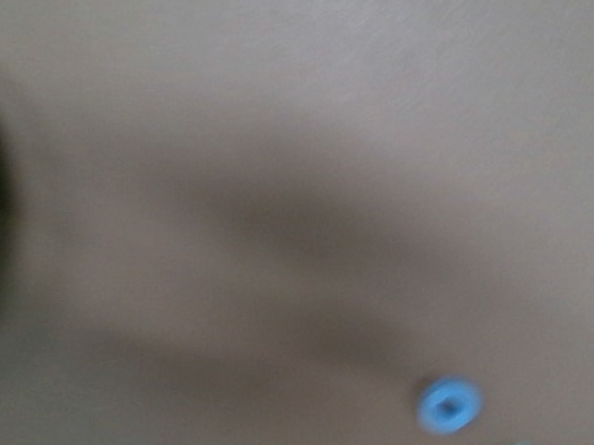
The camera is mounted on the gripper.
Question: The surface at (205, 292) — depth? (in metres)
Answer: 0.268

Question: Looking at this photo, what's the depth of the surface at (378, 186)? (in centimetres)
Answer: 25.4

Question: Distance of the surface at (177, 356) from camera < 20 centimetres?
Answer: no

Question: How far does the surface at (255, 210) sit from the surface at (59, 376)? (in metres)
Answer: 0.134

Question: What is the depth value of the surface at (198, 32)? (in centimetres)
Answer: 24.2

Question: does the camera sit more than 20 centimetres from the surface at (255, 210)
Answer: yes

